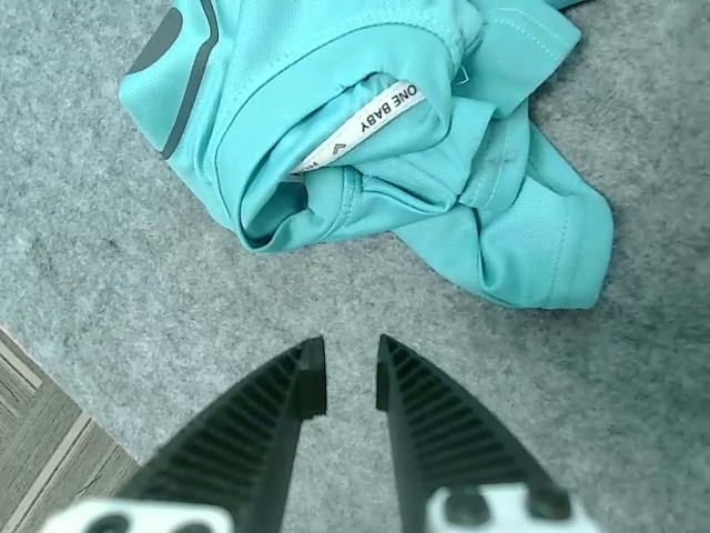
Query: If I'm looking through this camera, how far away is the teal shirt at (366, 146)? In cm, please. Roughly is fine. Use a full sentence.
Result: In this image, the depth of the teal shirt at (366, 146) is roughly 18 cm.
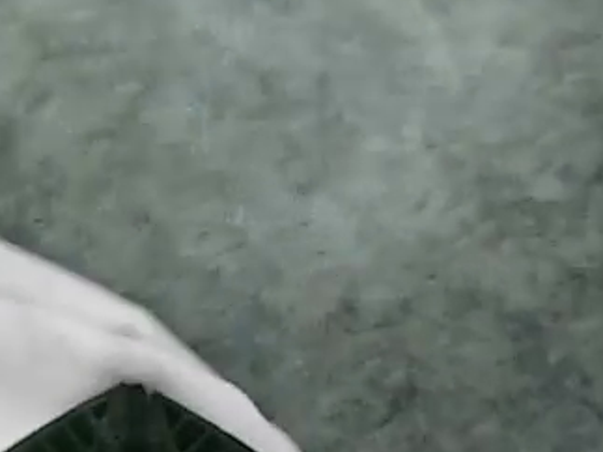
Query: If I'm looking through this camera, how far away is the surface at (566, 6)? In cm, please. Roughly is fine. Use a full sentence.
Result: In this image, the depth of the surface at (566, 6) is roughly 13 cm.
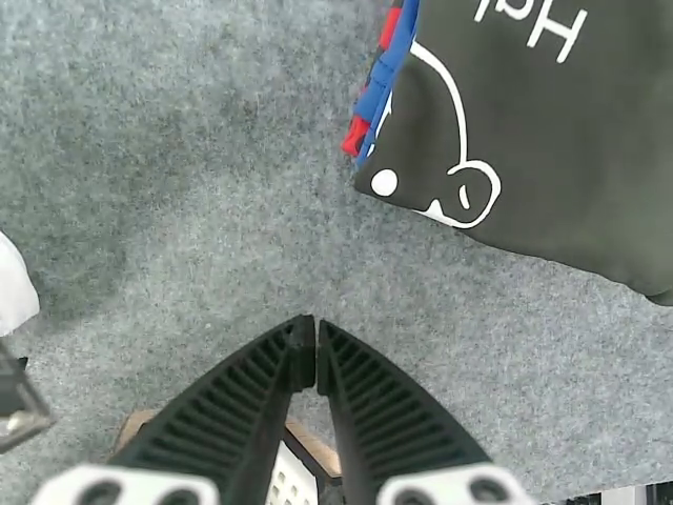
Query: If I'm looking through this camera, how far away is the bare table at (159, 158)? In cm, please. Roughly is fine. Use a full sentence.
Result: In this image, the depth of the bare table at (159, 158) is roughly 22 cm.
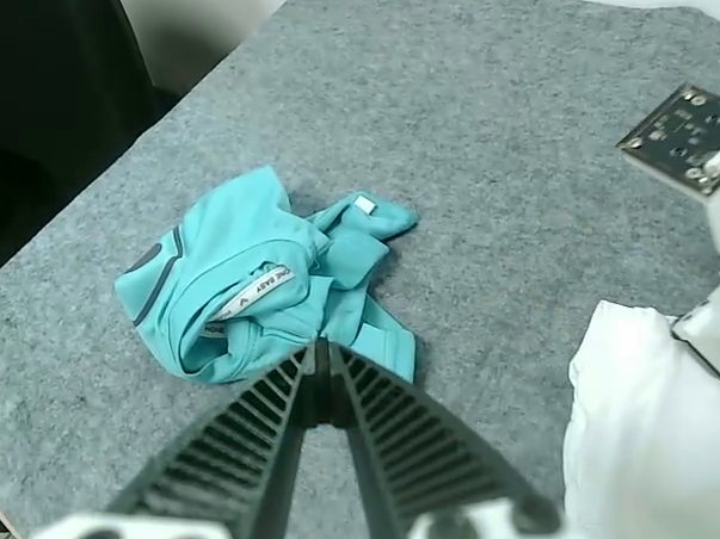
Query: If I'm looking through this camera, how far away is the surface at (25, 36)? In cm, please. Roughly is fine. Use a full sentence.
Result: In this image, the depth of the surface at (25, 36) is roughly 62 cm.
